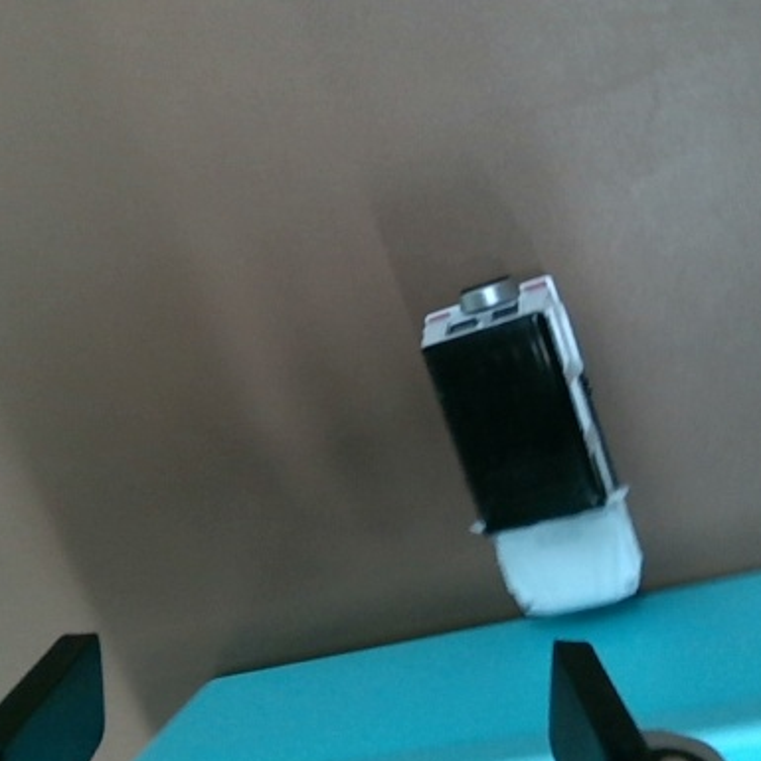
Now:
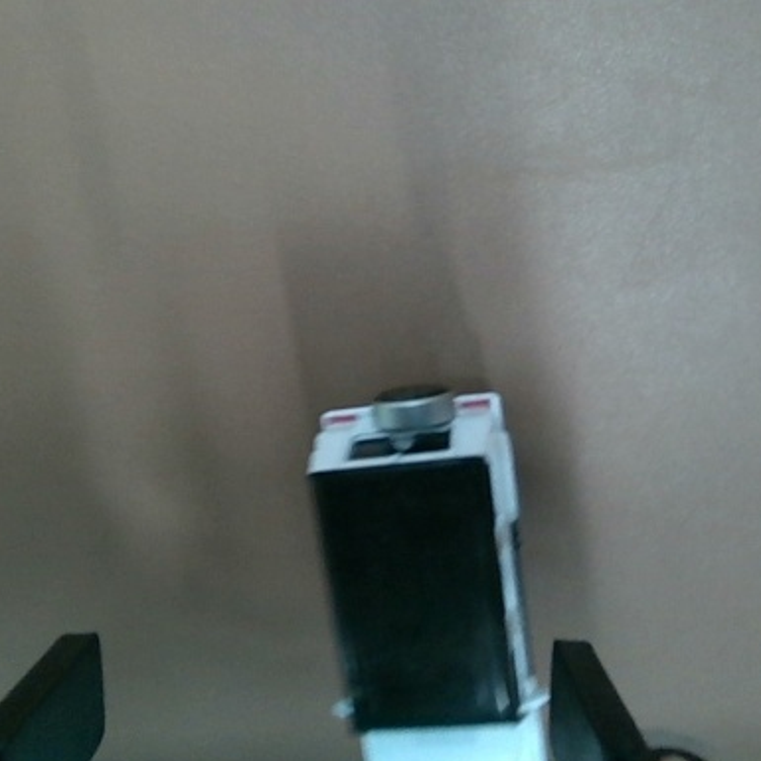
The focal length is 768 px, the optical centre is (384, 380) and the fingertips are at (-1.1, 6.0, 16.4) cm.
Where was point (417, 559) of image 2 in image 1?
[508, 395]
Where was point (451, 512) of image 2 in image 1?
[527, 357]
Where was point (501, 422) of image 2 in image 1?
[556, 295]
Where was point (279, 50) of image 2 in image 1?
[344, 59]
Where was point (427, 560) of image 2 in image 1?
[516, 395]
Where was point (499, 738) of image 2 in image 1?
[597, 524]
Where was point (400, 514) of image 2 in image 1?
[490, 365]
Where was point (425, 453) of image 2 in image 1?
[500, 319]
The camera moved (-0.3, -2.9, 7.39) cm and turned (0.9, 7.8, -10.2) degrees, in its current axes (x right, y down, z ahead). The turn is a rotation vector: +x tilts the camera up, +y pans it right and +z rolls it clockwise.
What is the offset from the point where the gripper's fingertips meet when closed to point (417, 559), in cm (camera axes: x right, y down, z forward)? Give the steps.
Same point in image 1: (508, 395)
Lens distortion: small
Without the rotation = (508, 395) rotated by (-0.9, -7.8, 10.2) degrees = (397, 419)
Parallax in y = 419 − 559 = -140 px
Pixels from centre = 419 − 380 = 39 px
Depth = (focal length × move down − pixels from centre × move ahead) / parallax = (768 × (-2.9) − 39 × 7.39) / (-140) = (-2227.2 − 288.21) / (-140) = -2515.41 / (-140) = 18.0 cm
Right of the camera = (x − centre x) × depth / focal length = (417 − 384) × 18.0 / 768 = 0.8 cm
Down from the camera = (y − centre y) × depth / focal length = (559 − 380) × 18.0 / 768 = 4.2 cm
From the fingertips = (right, down, depth) − fingertips = (0.8, 4.2, 18.0) − (-1.1, 6.0, 16.4) = (1.9, -1.8, 1.6) cm
Between the fingers? no
